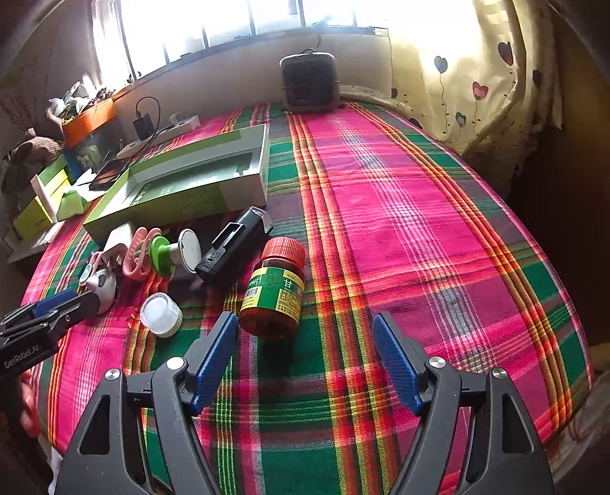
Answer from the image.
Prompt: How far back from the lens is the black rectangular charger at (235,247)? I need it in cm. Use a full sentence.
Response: The black rectangular charger at (235,247) lies at roughly 15.6 cm from the camera.

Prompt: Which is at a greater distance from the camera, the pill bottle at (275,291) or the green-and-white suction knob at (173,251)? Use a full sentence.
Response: Depth comparison of the pill bottle at (275,291) and the green-and-white suction knob at (173,251): the farther is the green-and-white suction knob.

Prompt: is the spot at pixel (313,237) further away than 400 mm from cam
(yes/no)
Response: No

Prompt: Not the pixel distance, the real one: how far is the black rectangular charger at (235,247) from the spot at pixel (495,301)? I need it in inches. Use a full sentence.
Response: The spot at pixel (495,301) lies at a distance from the black rectangular charger at (235,247) of about 7.4 in.

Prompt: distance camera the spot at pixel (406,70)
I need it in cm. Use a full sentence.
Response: The range from the camera to the spot at pixel (406,70) is 42.6 cm.

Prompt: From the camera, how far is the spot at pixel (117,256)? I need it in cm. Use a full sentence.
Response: In this image, the depth of the spot at pixel (117,256) is roughly 16.7 cm.

